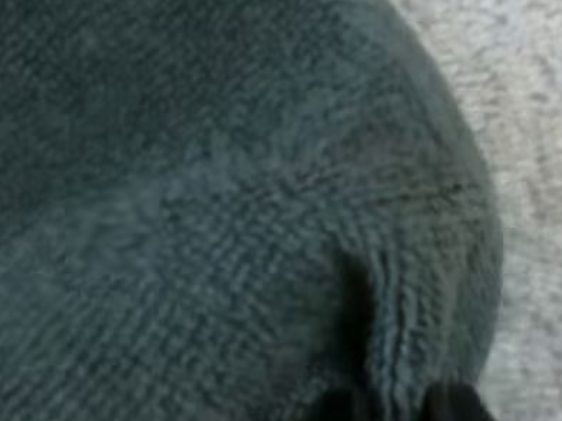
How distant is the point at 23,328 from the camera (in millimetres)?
132

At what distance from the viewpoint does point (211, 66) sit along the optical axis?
13.7 cm

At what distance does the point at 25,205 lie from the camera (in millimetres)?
136

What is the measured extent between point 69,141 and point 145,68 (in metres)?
0.02

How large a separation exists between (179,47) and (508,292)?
0.06 meters

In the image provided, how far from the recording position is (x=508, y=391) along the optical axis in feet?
0.40

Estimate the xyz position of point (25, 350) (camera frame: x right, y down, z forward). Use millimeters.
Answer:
(-37, 21, 132)

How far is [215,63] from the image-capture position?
0.449 ft

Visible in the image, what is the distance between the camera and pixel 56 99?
0.14 m

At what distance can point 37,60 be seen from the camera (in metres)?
0.15

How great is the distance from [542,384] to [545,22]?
53mm

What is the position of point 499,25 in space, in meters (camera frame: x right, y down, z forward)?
(0.033, -0.028, 0.131)

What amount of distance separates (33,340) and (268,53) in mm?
55

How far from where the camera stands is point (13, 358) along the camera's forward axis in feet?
0.43

